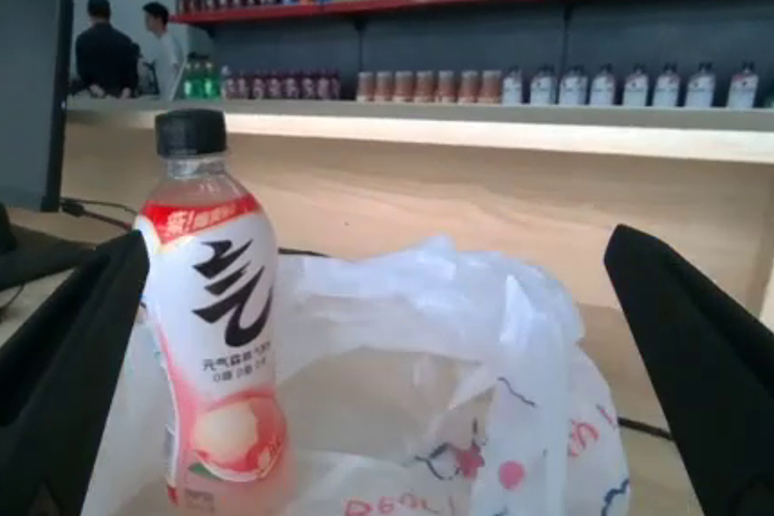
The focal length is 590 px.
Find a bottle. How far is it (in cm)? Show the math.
Pixel: (215, 381)
Opposite edges: (198, 108), (227, 515)
Apparent size = sqrt((227 - 198)**2 + (515 - 108)**2) = 408 px
Real size ~ 19.6 cm
Depth = focal length * real size / apparent size = 590 * 19.6 / 408 = 28.3 cm
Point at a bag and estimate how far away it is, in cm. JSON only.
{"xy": [488, 363], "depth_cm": 30.7}
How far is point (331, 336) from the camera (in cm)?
37.1
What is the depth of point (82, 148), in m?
0.806
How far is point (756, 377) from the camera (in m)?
0.083
